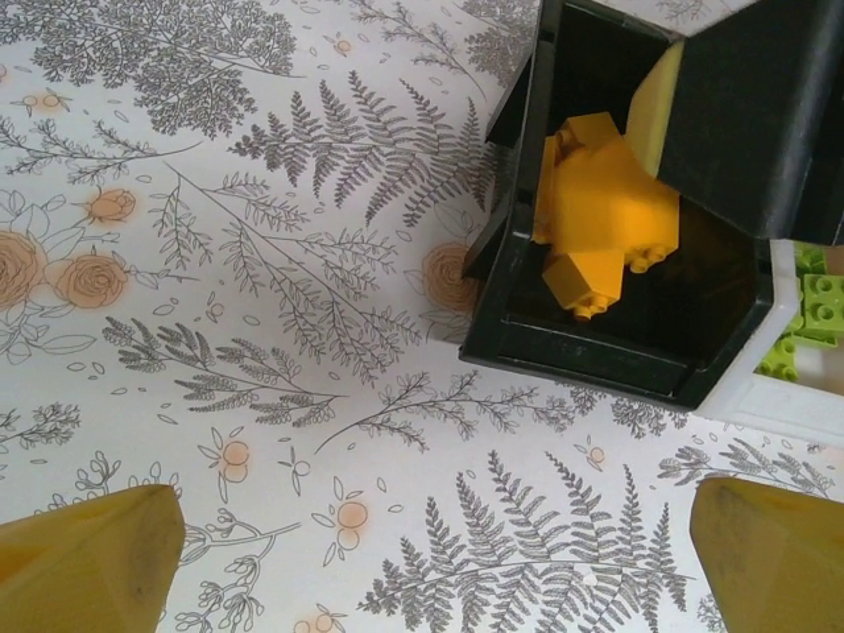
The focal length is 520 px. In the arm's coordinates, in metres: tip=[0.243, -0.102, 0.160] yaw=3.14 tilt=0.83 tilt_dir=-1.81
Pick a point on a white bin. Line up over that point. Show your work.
White bin: at (791, 409)
Spot straight below the gripper: (352, 506)
Offset right in the image ≈ 0.207 m
Offset up in the image ≈ 0.040 m
Image right, in the arm's axes = (cos(yaw), sin(yaw)) = (cos(3.14), sin(3.14)) = (-1.000, 0.002)
Image up, in the arm's axes = (-sin(yaw), cos(yaw)) = (-0.002, -1.000)
Move = offset right * image right + offset up * image up = 0.207 * (-1.000, 0.002) + 0.040 * (-0.002, -1.000) = (-0.207, -0.040) m
New position = tip + move = (0.243, -0.102) + (-0.207, -0.040) = (0.036, -0.142) m
Length of the move = sqrt((-0.207)^2 + (-0.040)^2) = 0.211 m
Already lined up (within 0.02 m)? 0.211 >= 0.02, so no
